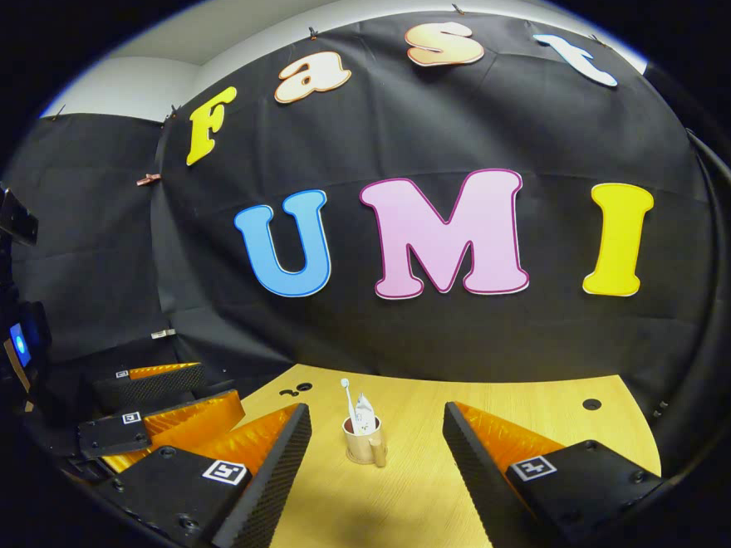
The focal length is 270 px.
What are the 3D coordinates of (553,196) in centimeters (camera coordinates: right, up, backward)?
(38.7, 19.0, -43.3)

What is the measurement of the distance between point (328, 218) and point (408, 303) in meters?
0.305

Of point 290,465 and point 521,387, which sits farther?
point 521,387

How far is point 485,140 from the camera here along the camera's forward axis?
1.491 feet

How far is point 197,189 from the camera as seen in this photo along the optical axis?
764 mm

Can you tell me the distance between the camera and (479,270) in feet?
1.773

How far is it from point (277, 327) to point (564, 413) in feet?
2.837

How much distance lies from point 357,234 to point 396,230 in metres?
0.098

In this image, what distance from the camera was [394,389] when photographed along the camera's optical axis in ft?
2.265

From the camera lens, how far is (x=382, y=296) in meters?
0.649

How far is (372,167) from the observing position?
56.5cm

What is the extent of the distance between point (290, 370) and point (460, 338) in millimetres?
638

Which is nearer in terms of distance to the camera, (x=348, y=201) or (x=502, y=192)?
(x=502, y=192)

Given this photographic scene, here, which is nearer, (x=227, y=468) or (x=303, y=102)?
(x=227, y=468)

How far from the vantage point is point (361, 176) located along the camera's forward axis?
58.0cm

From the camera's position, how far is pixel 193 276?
2.911 feet

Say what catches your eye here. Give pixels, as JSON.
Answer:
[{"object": "toothbrush", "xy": [351, 414]}]

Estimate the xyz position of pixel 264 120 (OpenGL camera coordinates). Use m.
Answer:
(-0.292, 0.504, -0.612)
